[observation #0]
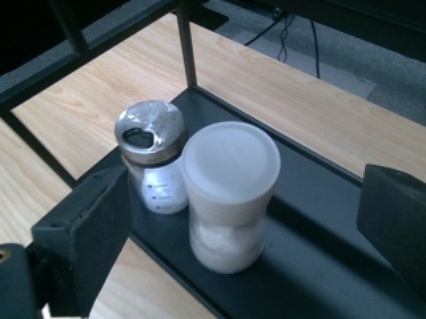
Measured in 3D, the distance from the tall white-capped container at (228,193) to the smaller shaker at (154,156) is 3.2 inches.
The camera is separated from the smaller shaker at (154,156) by 8.2 inches.
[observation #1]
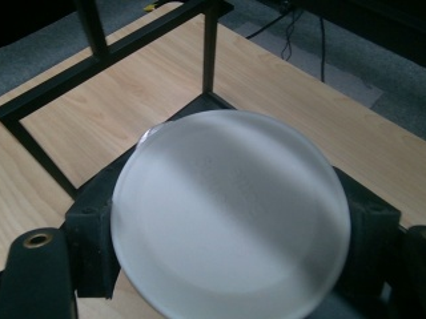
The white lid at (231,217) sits 2.9 inches from the camera.
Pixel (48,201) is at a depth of 11.1 inches.
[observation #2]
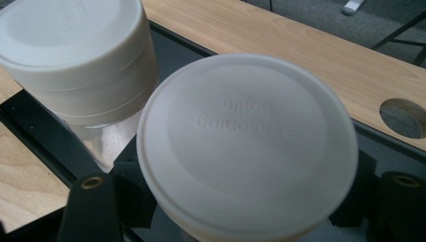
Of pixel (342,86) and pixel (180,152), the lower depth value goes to pixel (180,152).
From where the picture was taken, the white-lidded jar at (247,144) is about 2.6 inches away.
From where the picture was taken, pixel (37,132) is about 8.4 inches away.
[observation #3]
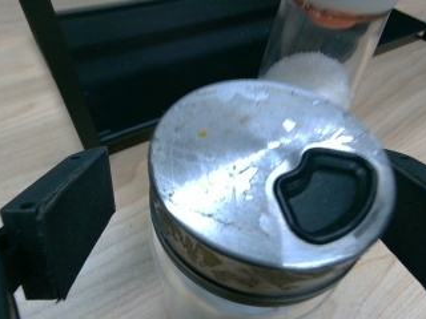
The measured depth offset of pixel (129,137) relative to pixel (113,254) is 1.4 inches.
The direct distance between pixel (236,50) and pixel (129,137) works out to 5.1 inches.
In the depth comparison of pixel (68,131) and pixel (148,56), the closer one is pixel (68,131).
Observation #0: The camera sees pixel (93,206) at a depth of 2.7 inches.
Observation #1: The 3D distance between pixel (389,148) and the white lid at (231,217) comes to 13.2 inches.
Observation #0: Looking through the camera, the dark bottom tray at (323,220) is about 10.9 inches away.
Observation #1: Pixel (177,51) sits 16.2 inches from the camera.
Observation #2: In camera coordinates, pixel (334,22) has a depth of 50.0 inches.
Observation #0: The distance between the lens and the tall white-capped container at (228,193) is 5.8 inches.
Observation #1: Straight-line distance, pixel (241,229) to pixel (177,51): 15.2 inches.
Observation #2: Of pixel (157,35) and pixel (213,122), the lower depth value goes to pixel (213,122).
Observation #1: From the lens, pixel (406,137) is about 14.0 inches away.
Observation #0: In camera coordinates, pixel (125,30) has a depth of 10.2 inches.
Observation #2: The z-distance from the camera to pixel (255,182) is 2.4 inches.
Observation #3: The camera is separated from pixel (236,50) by 10.0 inches.
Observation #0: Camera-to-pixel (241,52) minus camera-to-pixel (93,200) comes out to 14.9 inches.
